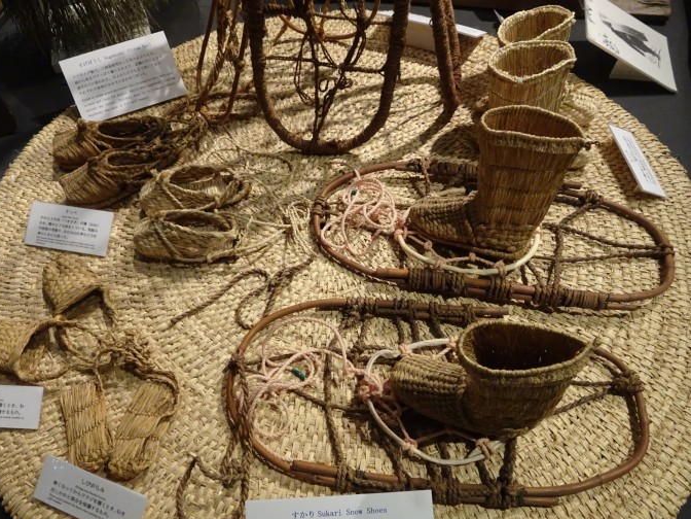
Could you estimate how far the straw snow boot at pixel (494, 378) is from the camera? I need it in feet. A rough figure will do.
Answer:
~4 feet
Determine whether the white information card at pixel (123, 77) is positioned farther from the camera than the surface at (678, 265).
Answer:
yes
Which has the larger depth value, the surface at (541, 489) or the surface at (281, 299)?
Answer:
the surface at (281, 299)
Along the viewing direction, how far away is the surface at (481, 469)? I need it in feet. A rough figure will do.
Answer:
~5 feet
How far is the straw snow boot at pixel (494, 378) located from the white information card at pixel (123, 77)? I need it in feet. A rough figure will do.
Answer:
~4 feet
